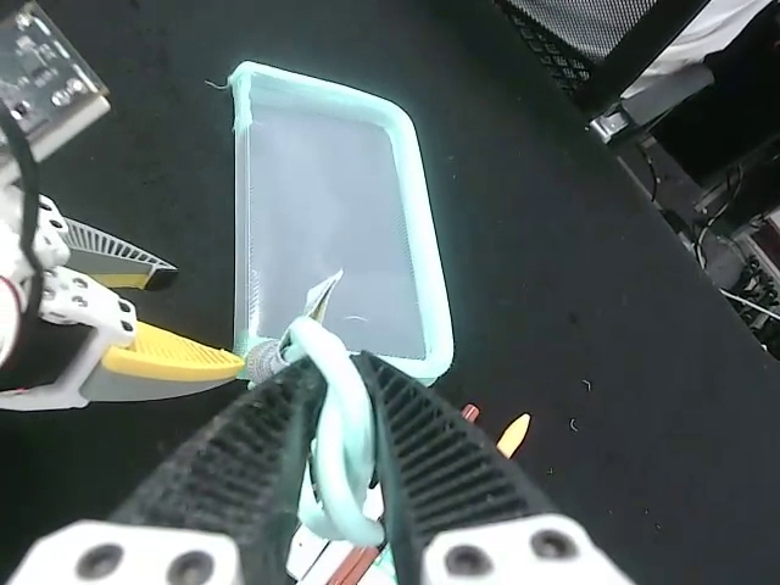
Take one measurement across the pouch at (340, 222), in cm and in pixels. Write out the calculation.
Real size ~ 13.0 cm
Edges: (235, 225), (432, 220)
Size in pixels = sqrt((432 - 235)**2 + (225 - 220)**2) = 197 px
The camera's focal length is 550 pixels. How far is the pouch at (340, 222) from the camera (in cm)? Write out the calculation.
Depth = focal length * real size / size in pixels = 550 * 13.0 / 197 = 36.3 cm
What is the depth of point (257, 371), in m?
0.287
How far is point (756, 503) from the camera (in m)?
0.378
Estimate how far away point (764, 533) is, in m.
0.372
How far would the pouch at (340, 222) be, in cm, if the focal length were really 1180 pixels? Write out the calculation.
Depth = focal length * real size / size in pixels = 1180 * 13.0 / 197 = 77.9 cm
